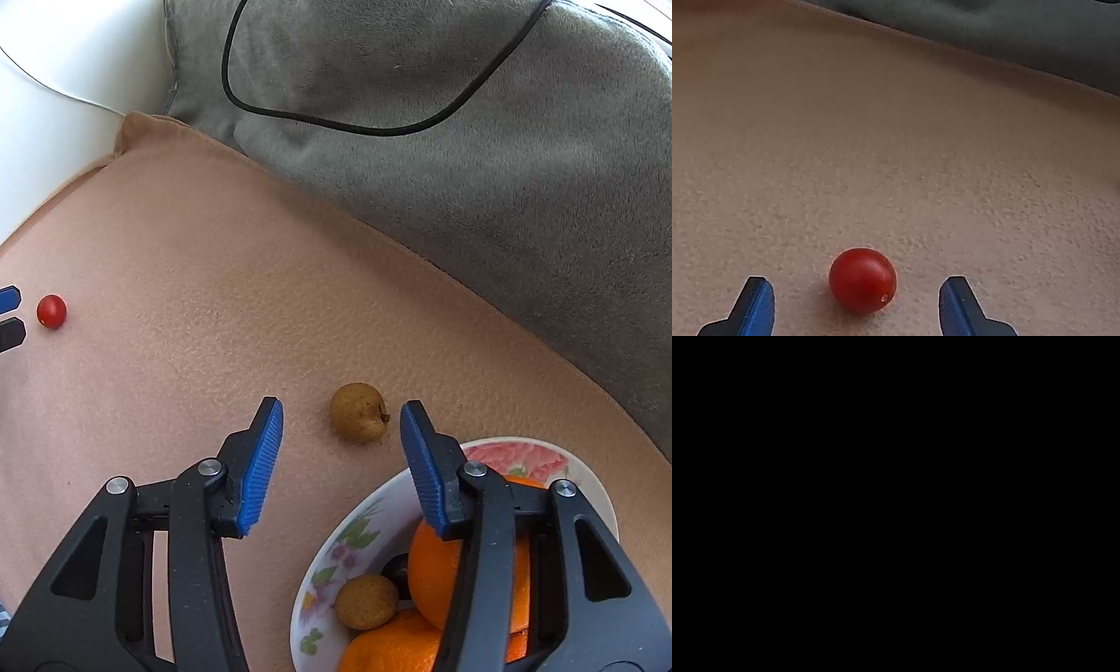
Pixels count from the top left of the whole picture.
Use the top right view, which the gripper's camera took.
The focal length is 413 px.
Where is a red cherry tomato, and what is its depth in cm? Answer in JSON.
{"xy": [862, 288], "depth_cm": 13.9}
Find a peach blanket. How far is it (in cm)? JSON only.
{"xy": [798, 151], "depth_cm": 20.2}
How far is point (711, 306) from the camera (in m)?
0.138
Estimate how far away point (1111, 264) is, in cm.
19.5
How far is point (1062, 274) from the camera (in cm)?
18.4
